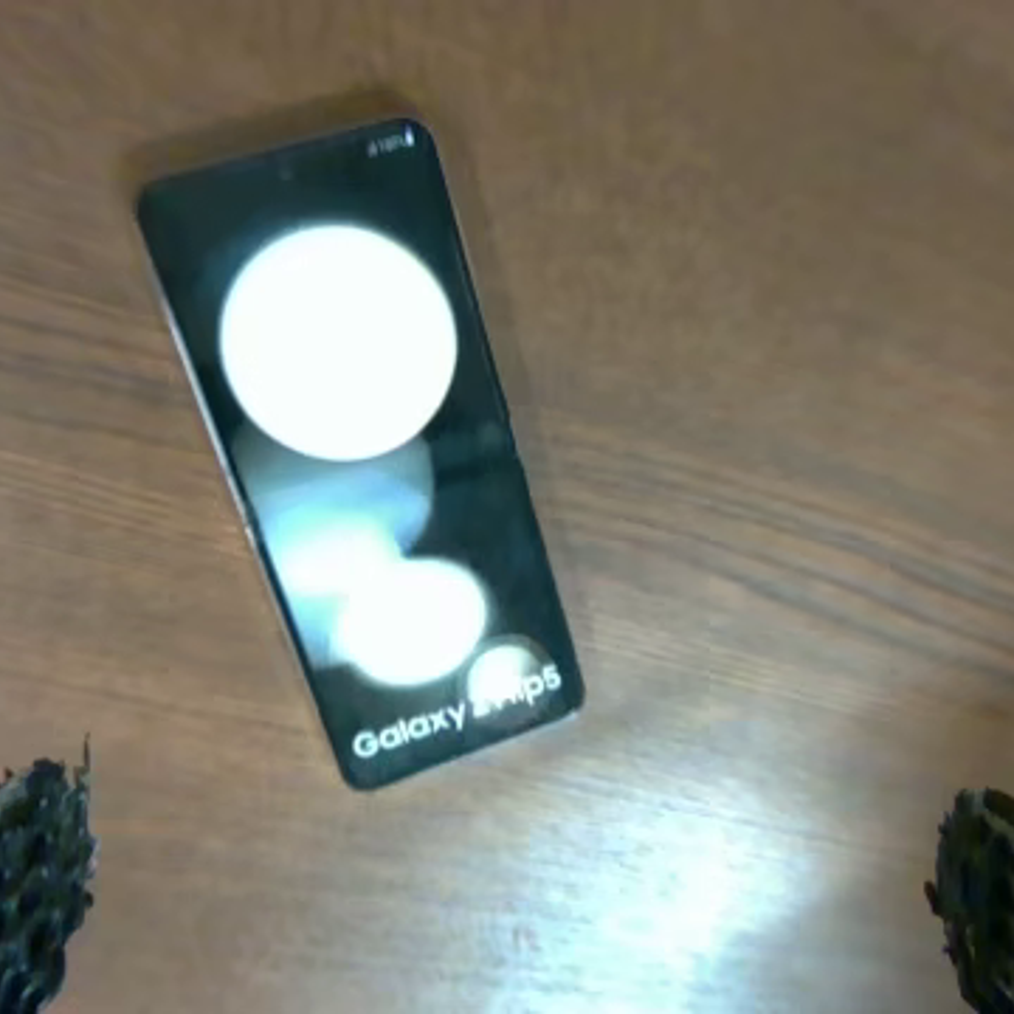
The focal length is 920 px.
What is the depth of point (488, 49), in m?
0.23
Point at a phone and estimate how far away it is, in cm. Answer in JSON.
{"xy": [299, 238], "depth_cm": 22.0}
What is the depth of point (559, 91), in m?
0.23
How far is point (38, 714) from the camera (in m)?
0.23
